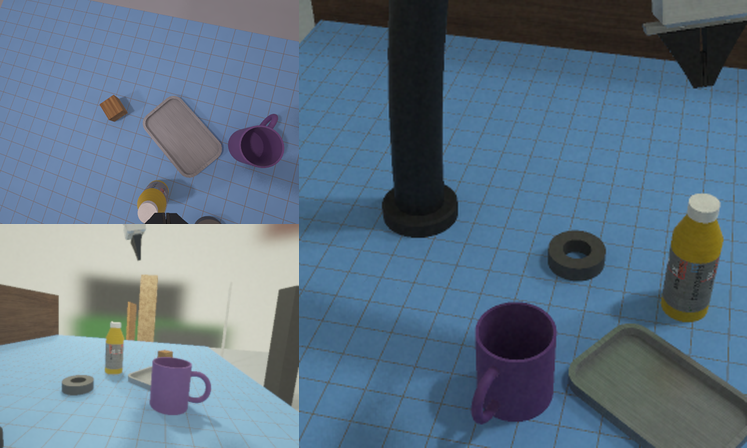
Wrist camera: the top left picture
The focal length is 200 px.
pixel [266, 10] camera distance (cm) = 113.1
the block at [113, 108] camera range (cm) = 44.2
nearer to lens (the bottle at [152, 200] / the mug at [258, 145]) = bottle
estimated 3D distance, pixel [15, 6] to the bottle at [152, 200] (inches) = 25.0
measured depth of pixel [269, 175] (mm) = 411
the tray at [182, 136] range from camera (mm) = 447
